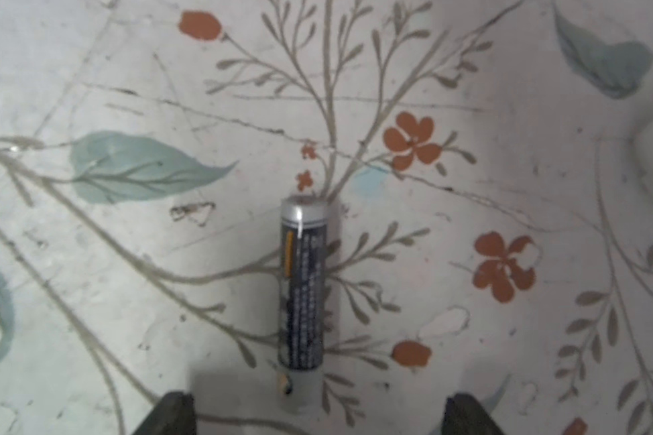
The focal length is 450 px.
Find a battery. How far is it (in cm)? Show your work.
Pixel: (304, 212)
Edge pixels: (298, 412), (304, 196)
Apparent span = sqrt((304 - 298)**2 + (412 - 196)**2) = 216 px
Actual span ~ 4.7 cm
Depth = focal length * actual span / apparent span = 450 * 4.7 / 216 = 9.8 cm
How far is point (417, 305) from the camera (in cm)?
10.4
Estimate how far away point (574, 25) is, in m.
0.101
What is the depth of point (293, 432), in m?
0.105
